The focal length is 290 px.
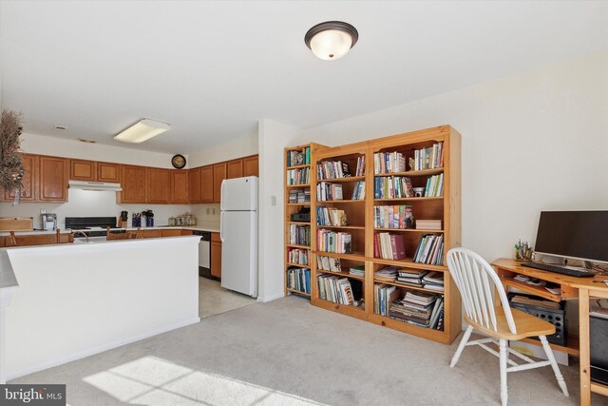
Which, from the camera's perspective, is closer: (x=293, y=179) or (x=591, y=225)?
(x=591, y=225)

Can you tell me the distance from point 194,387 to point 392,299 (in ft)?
6.57

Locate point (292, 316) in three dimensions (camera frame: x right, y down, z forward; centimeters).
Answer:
(-13, 127, 320)

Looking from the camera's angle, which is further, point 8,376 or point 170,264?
point 170,264

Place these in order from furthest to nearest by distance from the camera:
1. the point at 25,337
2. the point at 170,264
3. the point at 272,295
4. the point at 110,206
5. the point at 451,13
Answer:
the point at 110,206, the point at 272,295, the point at 170,264, the point at 25,337, the point at 451,13

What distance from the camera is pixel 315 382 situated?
1.97m

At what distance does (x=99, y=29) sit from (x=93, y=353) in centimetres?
246

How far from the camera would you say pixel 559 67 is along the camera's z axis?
2.36 meters

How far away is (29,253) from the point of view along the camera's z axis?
213 centimetres

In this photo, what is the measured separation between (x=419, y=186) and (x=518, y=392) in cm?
190

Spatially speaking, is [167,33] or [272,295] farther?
[272,295]

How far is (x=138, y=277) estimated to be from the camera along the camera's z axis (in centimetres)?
268

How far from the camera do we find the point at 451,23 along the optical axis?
1854mm

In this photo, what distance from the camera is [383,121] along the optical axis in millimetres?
3447

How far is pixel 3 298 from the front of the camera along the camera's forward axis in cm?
101

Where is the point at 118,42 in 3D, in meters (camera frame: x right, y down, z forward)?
(-1.34, -1.15, 2.05)

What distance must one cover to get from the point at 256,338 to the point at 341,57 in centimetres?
252

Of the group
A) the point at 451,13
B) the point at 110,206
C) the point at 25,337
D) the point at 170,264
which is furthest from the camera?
the point at 110,206

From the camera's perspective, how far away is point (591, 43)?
2.09m

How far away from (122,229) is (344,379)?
175 inches

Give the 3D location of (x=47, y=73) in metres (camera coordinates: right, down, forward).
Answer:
(-2.26, -1.14, 2.51)

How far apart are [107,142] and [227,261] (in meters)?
3.04

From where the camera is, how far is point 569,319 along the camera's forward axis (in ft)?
7.48
